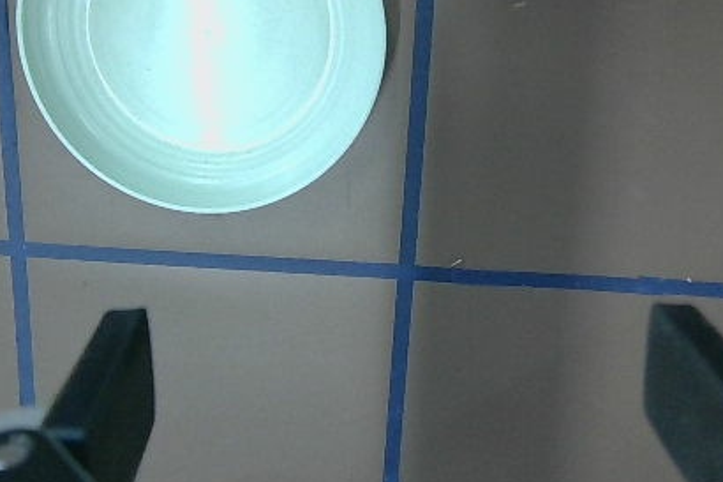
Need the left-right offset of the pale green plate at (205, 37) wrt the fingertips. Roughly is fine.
Left: 9 cm

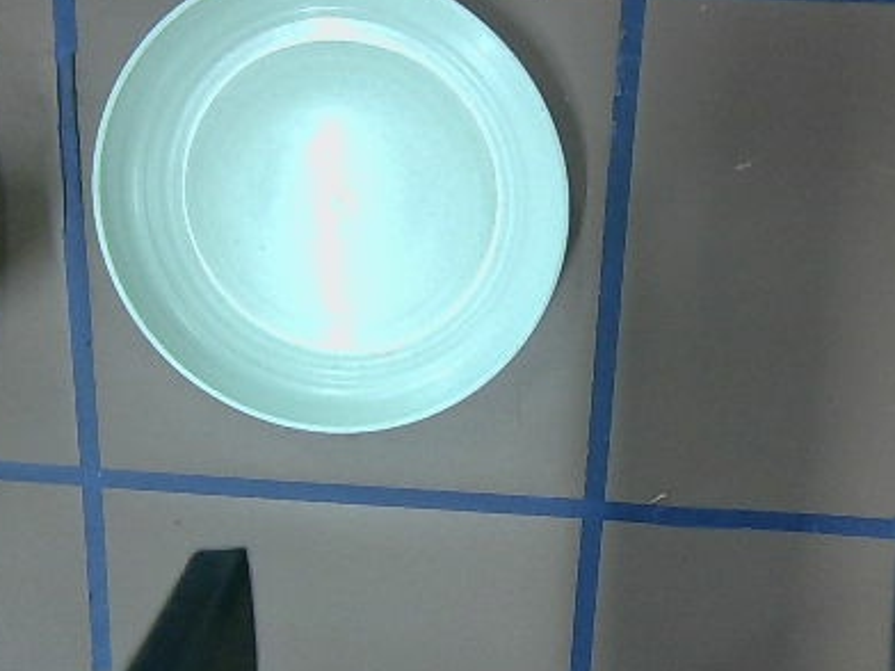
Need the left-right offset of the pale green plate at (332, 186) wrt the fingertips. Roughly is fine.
Left: 9 cm

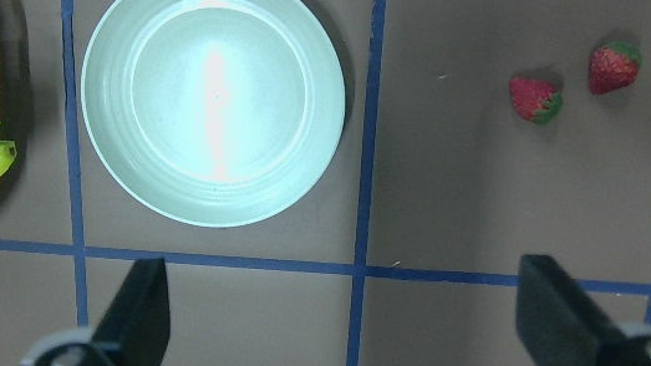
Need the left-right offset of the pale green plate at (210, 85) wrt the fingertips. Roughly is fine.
Left: 9 cm

